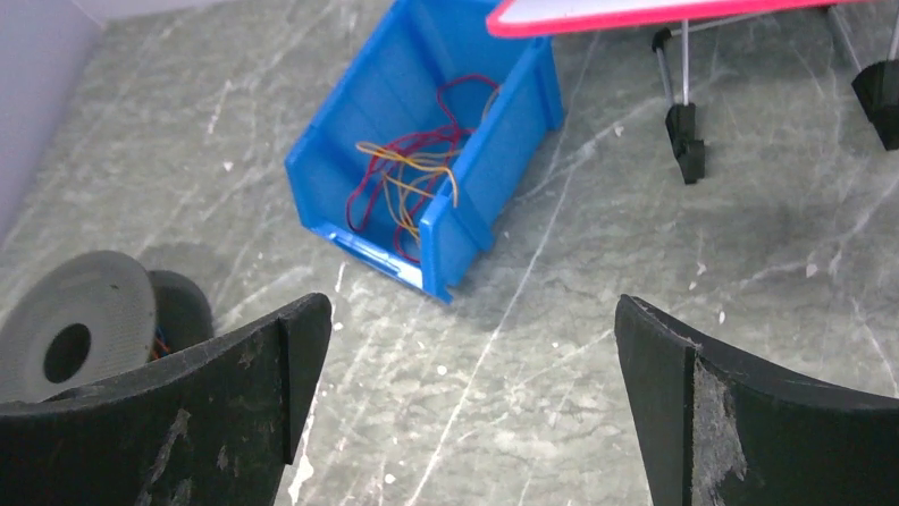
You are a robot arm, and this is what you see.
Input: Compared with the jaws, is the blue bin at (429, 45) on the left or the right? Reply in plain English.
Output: To bring the tool in line with the blue bin at (429, 45), nudge it left.
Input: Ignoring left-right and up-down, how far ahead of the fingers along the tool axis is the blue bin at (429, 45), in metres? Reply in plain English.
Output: The approach depth from the fingertips to the blue bin at (429, 45) is about 0.368 metres.
